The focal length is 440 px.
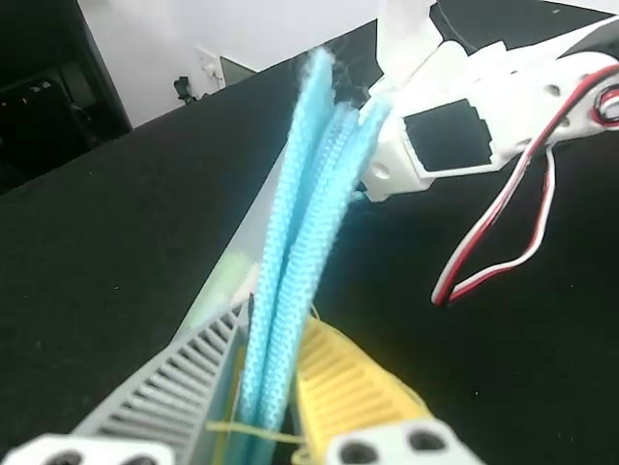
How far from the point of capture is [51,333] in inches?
11.99

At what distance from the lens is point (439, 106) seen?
16.1 centimetres

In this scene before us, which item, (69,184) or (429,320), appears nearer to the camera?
(429,320)

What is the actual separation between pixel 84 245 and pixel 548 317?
1.115ft

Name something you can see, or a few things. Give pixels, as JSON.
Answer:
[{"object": "blue zipper band", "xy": [301, 252]}]

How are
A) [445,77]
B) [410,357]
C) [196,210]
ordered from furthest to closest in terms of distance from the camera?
[196,210], [410,357], [445,77]

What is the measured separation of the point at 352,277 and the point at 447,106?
0.162 meters

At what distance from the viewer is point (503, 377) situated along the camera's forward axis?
0.782 feet

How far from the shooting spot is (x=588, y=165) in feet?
1.110

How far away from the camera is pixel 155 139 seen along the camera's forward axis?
1.502ft

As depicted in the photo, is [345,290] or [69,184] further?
[69,184]

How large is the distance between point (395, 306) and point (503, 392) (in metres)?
0.076

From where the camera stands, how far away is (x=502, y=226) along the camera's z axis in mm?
308

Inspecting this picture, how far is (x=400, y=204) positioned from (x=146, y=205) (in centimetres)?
21.7

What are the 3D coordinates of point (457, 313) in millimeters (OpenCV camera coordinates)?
(97, 53, 269)

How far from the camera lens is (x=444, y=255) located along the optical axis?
30.1 centimetres

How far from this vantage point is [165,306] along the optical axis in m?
0.306

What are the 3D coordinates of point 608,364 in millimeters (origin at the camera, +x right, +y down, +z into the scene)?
(165, 73, 234)
